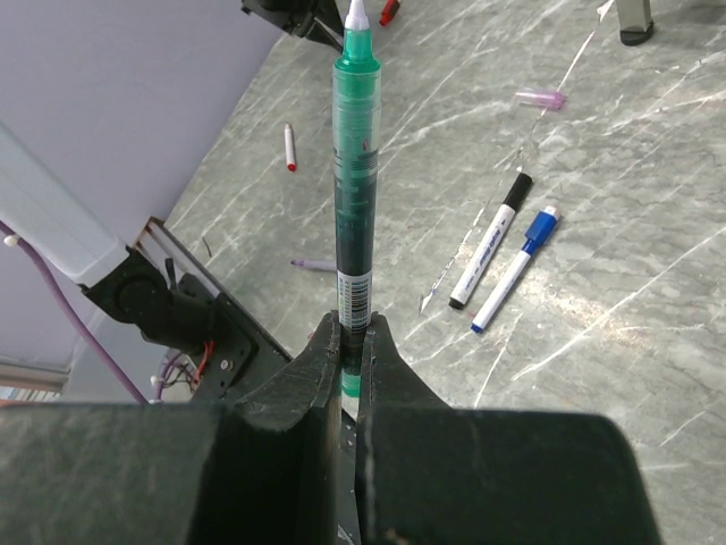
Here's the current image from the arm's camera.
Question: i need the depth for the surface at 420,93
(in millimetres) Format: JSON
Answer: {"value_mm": 476}

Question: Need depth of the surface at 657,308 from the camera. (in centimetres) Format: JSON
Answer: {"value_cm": 28.1}

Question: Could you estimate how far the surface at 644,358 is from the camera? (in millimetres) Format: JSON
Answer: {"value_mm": 275}

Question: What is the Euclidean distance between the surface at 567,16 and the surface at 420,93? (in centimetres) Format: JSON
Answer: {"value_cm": 15.3}

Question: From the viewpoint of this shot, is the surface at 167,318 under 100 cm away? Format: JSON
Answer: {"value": true}

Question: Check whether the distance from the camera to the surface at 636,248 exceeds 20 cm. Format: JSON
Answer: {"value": true}

